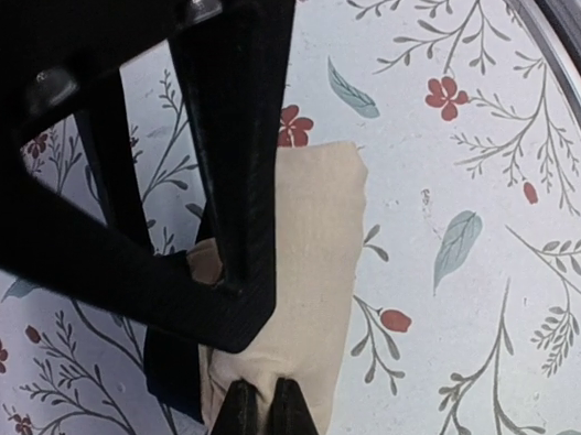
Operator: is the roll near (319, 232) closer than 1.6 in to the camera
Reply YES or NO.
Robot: NO
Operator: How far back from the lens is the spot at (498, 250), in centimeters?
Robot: 12 cm.
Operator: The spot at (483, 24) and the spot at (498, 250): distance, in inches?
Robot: Straight line: 4 in.
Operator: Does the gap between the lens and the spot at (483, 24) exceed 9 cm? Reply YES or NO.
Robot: YES
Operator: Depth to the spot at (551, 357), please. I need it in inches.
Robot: Its depth is about 4 in.
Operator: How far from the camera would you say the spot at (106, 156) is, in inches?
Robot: Maybe 4 in.
